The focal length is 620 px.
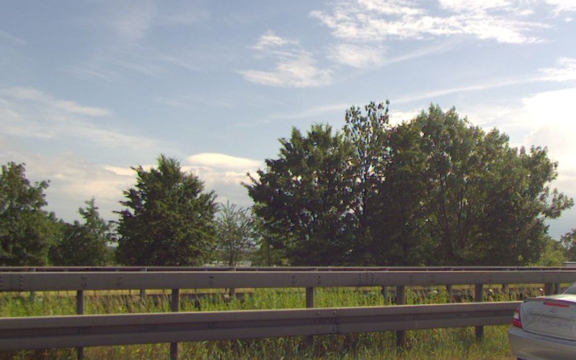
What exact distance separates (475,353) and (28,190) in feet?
123

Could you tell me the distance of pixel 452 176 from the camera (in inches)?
1467

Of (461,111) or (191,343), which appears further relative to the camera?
(461,111)

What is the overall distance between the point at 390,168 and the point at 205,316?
2881cm

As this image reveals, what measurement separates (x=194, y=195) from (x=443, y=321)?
35.7 m

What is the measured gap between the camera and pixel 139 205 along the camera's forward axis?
40.5m

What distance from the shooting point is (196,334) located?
6.67m

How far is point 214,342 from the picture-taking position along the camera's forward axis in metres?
7.89

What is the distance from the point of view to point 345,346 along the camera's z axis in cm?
779

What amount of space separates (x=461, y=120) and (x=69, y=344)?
3450 centimetres

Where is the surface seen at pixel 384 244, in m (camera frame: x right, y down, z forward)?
(5.75, 3.65, 36.59)

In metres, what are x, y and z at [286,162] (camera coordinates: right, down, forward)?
(-0.06, -0.91, 35.34)

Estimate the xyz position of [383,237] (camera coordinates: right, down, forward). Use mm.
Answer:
(5568, 3207, 35582)

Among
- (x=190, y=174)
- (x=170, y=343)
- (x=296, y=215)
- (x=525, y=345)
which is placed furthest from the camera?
(x=190, y=174)

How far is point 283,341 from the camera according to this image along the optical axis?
7.48m

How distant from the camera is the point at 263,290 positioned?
27.0ft

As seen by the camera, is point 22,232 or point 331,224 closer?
point 331,224

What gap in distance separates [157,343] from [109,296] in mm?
785

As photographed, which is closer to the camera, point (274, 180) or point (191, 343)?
point (191, 343)

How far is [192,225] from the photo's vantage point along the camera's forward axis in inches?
1520

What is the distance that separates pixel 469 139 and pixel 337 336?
28674 millimetres

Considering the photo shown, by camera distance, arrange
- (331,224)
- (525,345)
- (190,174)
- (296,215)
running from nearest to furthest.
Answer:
(525,345) → (331,224) → (296,215) → (190,174)

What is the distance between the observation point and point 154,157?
39.9m
